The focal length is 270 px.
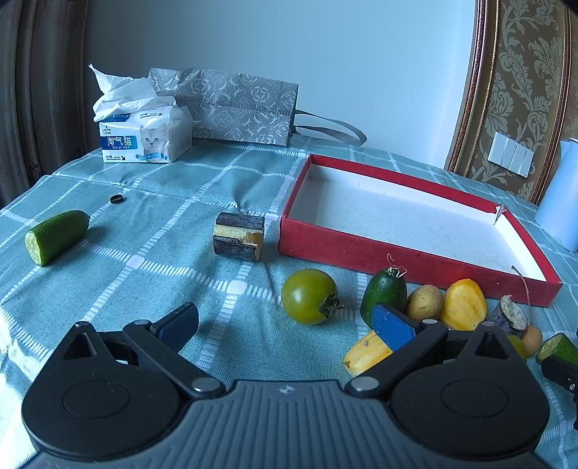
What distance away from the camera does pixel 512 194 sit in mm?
521

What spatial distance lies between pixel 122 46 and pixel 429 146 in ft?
3.458

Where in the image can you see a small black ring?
(116,198)

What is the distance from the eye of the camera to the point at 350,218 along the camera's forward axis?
0.282 metres

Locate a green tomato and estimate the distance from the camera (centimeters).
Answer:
(309, 295), 15.3 centimeters

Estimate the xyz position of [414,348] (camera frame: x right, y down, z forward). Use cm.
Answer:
(4.1, 3.5, 7.5)

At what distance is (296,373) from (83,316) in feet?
0.475

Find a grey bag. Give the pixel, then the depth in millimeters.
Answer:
[238,108], 436 millimeters

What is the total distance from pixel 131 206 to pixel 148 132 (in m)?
0.139

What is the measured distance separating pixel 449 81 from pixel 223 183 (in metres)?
0.708

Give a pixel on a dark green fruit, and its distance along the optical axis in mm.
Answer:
(384,294), 157 mm

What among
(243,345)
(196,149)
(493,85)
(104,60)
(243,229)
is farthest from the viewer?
(104,60)

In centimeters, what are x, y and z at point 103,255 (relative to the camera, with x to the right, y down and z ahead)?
(-15.4, 1.3, 19.0)

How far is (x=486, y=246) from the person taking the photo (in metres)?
0.278

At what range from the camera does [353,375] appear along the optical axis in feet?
0.417

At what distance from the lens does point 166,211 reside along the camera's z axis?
0.253 m

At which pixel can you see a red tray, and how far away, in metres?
(361, 248), 0.198 metres

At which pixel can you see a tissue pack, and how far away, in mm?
(144, 135), 326 mm

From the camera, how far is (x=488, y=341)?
0.247 ft

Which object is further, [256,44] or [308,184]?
[256,44]

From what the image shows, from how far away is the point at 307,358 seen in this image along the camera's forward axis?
0.478 ft

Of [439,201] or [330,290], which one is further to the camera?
[439,201]

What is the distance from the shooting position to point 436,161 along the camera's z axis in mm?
669
